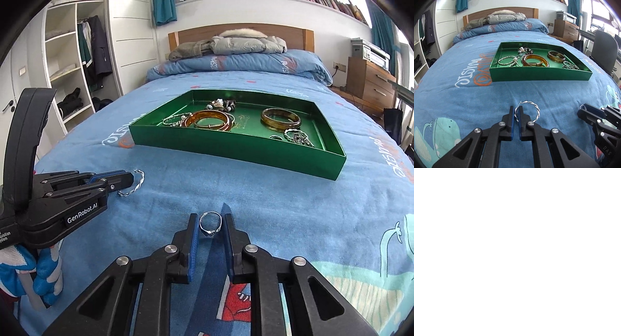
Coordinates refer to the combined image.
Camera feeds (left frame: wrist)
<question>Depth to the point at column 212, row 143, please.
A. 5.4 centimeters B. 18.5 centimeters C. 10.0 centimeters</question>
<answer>B</answer>
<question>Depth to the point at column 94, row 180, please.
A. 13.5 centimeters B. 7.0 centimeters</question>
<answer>A</answer>
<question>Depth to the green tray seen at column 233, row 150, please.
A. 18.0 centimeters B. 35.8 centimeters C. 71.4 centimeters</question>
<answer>A</answer>
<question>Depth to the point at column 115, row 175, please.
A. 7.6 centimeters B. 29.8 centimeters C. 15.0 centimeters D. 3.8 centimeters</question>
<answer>C</answer>
